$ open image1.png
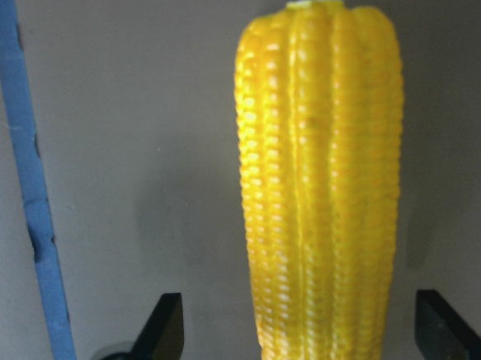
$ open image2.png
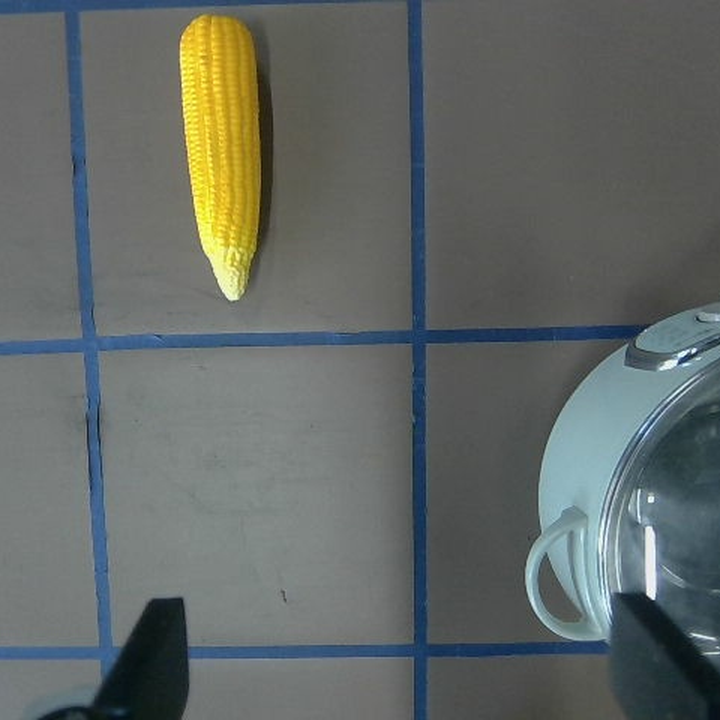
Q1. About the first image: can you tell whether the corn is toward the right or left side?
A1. right

